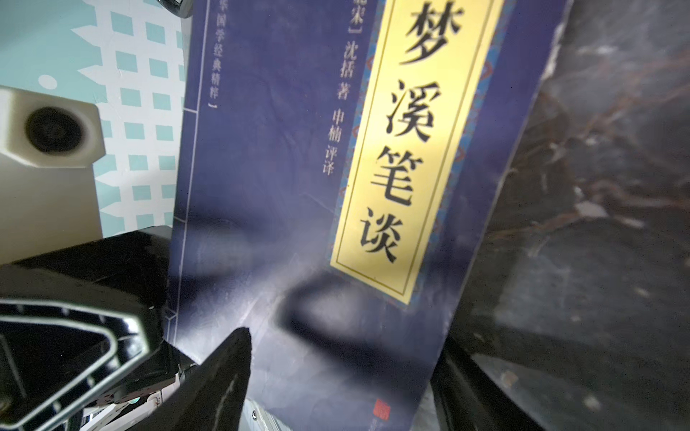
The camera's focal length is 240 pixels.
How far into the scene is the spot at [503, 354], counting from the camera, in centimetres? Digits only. 8
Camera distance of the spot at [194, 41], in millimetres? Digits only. 101
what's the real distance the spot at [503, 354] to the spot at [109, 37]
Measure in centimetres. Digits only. 70
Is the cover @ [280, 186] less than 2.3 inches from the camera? no
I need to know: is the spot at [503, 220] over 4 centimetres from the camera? yes
